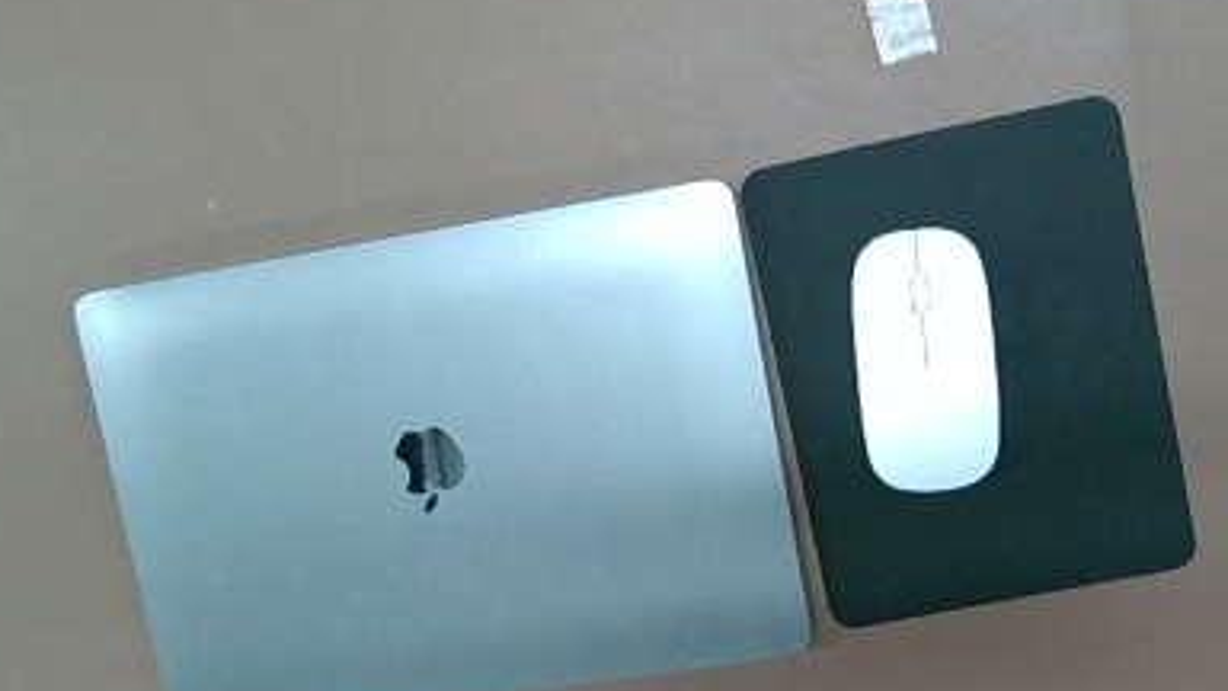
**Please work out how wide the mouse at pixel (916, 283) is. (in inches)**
2.3 in

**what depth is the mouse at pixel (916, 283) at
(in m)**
0.534 m

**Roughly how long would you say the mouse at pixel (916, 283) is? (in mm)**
116 mm

